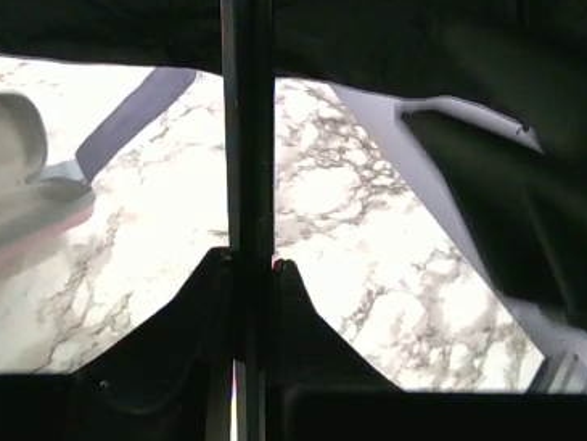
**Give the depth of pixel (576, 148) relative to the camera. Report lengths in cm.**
15.3 centimetres

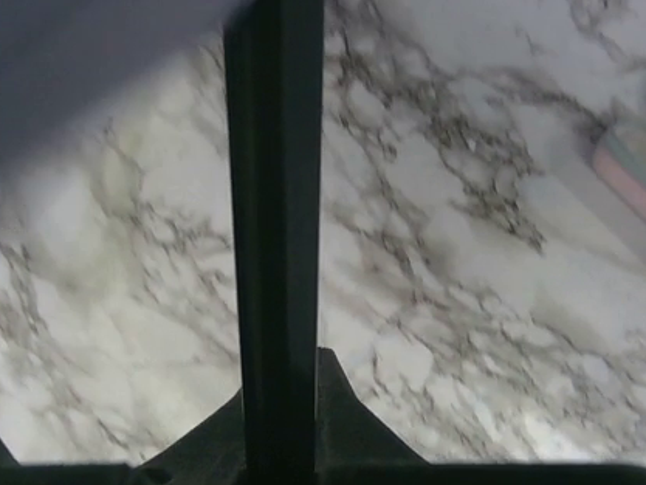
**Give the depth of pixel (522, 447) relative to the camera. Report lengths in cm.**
38.7 centimetres

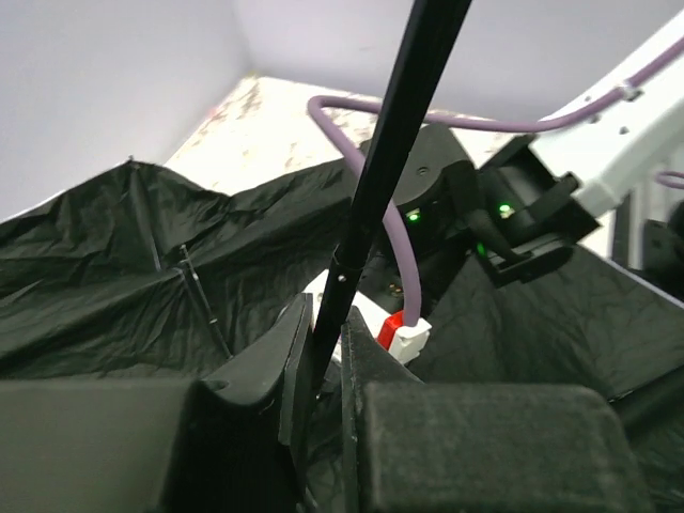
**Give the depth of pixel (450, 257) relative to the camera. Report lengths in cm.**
29.2 centimetres

